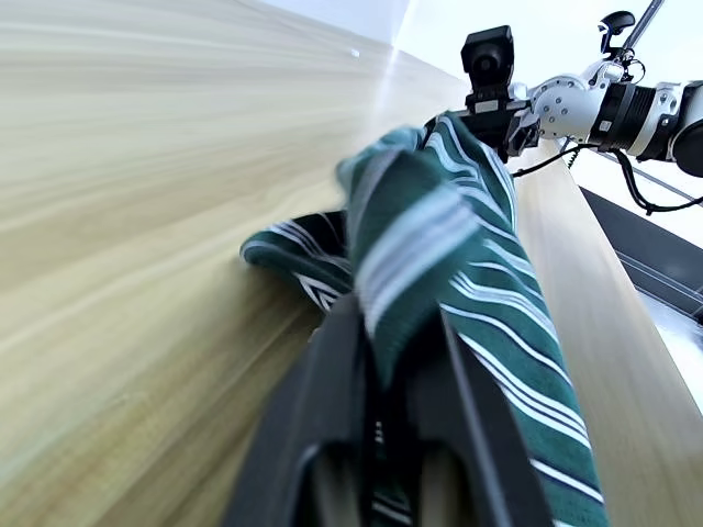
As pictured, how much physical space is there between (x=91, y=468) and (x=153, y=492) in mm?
20

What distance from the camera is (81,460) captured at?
0.332ft

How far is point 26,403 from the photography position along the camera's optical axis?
105mm

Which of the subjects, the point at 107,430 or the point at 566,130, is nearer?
the point at 107,430

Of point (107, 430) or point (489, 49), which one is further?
point (489, 49)

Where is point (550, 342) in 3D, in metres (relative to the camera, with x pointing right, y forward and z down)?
(0.091, 0.156, 0.028)

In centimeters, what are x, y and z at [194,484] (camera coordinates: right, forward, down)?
(-5.2, 10.7, 6.5)

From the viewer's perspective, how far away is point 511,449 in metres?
0.053

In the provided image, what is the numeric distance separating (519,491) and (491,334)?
4.34 inches

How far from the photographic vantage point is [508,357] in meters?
0.146

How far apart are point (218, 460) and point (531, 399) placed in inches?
4.77

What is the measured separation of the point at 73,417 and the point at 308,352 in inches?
3.85

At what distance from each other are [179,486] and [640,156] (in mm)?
467

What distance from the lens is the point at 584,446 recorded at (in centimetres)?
12.9

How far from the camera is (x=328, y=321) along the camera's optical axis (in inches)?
2.72

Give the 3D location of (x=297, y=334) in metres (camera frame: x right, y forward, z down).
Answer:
(-0.025, 0.139, 0.022)

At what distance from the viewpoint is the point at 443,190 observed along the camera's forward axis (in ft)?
0.232

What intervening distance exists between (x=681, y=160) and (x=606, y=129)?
7.4 centimetres

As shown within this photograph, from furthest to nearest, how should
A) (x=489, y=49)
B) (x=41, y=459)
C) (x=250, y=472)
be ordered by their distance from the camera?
(x=489, y=49) > (x=41, y=459) > (x=250, y=472)

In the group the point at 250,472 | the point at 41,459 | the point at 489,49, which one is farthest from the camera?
the point at 489,49

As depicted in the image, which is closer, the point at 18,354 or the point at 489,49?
the point at 18,354

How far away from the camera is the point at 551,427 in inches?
5.14

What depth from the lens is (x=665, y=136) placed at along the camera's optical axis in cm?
31.9
